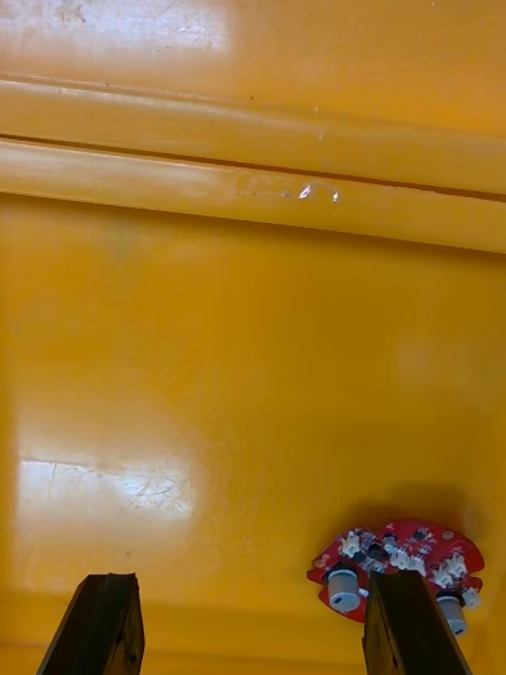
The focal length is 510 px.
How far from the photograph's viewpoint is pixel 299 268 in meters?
0.22

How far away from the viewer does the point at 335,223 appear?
15.4 centimetres

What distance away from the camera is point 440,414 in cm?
24.9

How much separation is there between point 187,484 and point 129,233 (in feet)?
0.43

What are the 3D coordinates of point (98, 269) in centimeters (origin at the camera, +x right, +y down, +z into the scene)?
(-6.8, -2.9, 22.3)

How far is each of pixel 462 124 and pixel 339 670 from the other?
0.31 m

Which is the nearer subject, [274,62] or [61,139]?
[61,139]

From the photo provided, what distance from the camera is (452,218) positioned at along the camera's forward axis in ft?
0.50

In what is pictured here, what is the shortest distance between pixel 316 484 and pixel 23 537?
6.39 inches

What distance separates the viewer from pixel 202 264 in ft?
0.73

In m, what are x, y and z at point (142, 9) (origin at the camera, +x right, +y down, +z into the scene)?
(-0.041, -0.122, 0.190)

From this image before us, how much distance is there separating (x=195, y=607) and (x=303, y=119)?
0.883ft

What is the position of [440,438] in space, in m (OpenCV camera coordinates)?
(0.095, 0.051, 0.254)

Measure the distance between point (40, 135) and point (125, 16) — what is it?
0.259 ft

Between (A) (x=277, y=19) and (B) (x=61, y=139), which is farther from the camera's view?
(A) (x=277, y=19)

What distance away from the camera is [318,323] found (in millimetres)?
232

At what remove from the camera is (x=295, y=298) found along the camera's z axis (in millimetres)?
228

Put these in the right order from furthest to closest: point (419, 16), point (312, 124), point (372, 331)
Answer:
1. point (372, 331)
2. point (419, 16)
3. point (312, 124)

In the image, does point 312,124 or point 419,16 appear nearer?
point 312,124

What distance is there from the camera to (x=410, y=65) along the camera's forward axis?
197 millimetres

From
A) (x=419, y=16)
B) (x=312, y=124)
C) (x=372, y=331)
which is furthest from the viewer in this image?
(x=372, y=331)

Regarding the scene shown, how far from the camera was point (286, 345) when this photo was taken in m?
0.24

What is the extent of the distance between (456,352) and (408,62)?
0.13 meters
